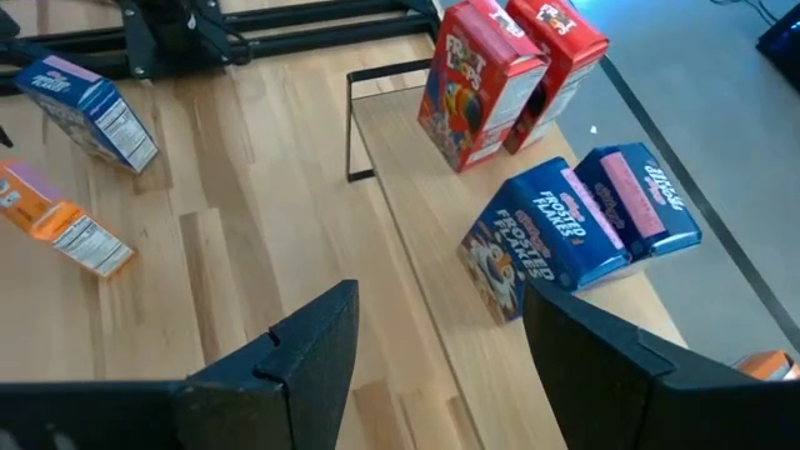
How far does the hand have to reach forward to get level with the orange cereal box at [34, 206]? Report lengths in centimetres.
21.4 cm.
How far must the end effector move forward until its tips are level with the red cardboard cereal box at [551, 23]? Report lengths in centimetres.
22.8 cm.
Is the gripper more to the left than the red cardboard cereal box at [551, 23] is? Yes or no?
Yes.
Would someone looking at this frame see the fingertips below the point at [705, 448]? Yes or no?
No.
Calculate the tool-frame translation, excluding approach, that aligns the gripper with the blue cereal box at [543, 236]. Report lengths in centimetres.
Right by 6.5 cm, down by 3.0 cm.
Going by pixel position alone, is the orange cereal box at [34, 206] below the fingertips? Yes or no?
No.
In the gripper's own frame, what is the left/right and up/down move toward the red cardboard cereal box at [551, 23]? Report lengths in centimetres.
Right by 9.3 cm, up by 9.0 cm.
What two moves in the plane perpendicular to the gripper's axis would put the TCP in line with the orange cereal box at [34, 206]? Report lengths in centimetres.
Left by 31.5 cm, down by 4.5 cm.
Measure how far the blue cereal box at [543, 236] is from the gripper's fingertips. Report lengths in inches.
5.3 in.
